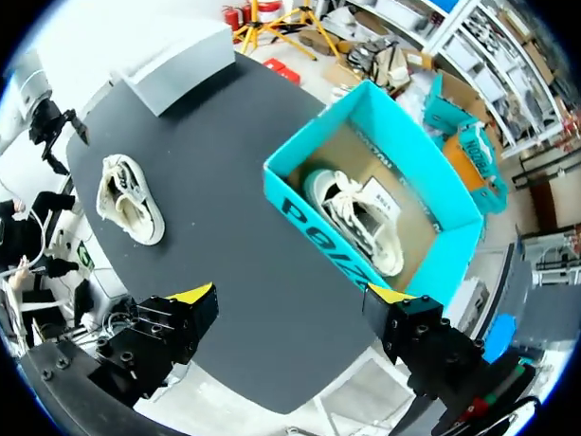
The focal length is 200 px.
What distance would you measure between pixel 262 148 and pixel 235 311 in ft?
1.155

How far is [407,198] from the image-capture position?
0.442m

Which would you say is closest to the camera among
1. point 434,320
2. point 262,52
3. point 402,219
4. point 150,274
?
point 434,320

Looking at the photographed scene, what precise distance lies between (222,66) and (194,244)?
0.507 meters

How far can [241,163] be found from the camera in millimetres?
412

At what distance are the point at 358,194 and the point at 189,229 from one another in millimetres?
340

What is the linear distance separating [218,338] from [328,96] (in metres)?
1.644

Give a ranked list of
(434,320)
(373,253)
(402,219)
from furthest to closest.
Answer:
(402,219), (373,253), (434,320)

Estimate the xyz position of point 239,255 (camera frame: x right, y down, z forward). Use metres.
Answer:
(-0.102, 0.074, 0.384)

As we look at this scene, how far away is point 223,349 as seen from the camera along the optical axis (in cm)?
34.7

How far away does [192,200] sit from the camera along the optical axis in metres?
0.389

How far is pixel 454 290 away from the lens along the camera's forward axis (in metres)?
0.270

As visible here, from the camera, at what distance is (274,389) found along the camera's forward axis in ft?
1.120

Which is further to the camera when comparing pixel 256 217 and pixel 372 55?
pixel 372 55

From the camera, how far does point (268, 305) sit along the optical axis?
37.5cm

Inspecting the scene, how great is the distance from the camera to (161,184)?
38.5 cm

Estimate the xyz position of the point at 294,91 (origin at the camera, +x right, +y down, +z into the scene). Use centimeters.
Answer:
(0.9, -33.9, 46.0)

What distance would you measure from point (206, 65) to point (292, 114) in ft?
0.961

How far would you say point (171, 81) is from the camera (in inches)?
13.80

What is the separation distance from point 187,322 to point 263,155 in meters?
0.396

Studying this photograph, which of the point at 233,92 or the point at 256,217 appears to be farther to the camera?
the point at 233,92

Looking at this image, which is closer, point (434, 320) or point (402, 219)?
point (434, 320)

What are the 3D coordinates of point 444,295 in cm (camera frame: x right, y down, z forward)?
(30.3, 15.3, 28.7)
